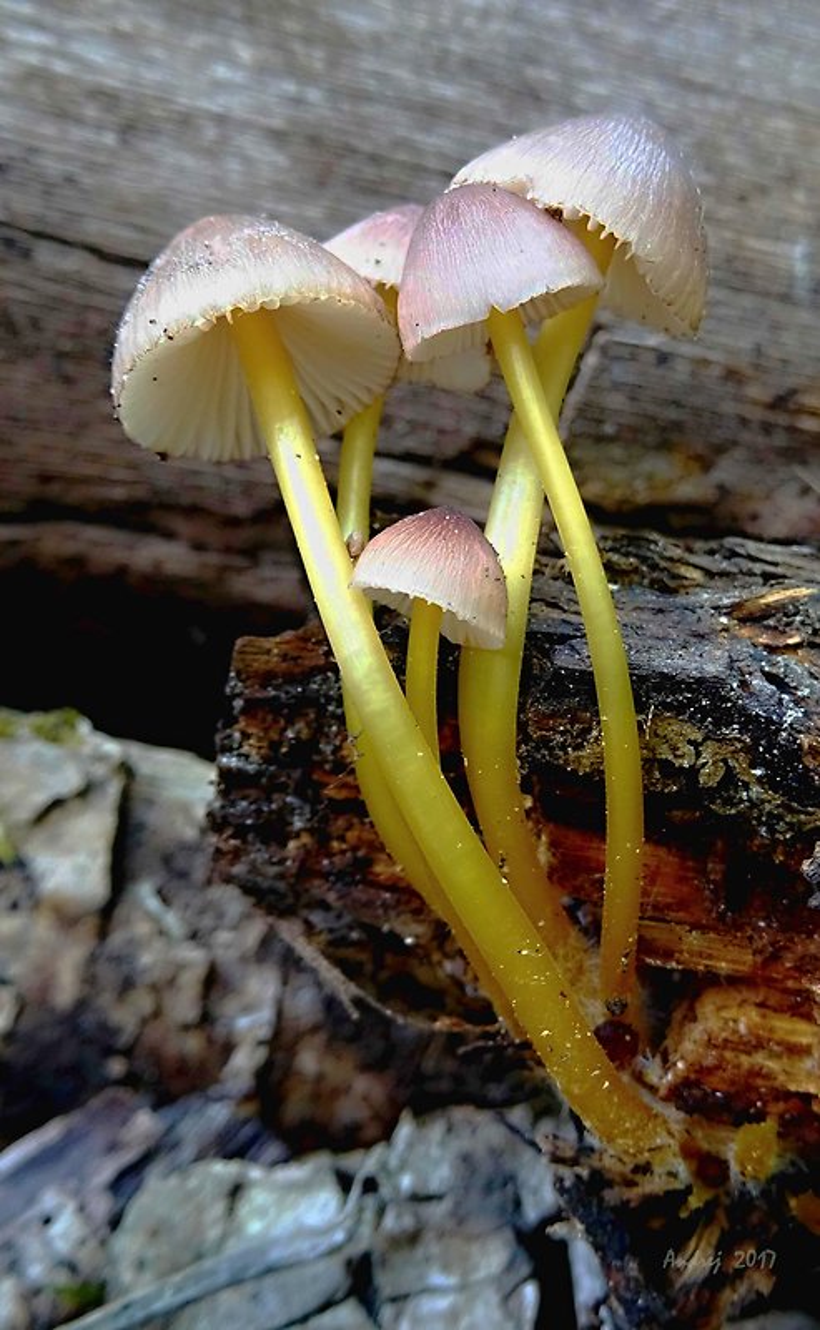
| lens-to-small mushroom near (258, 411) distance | 10 cm |
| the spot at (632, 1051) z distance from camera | 10 cm |
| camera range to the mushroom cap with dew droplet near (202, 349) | 10 cm |
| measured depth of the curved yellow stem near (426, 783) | 9 cm |
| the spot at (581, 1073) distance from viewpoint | 9 cm |
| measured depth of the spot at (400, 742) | 9 cm |
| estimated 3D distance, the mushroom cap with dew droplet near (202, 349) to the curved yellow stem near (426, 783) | 4 cm |
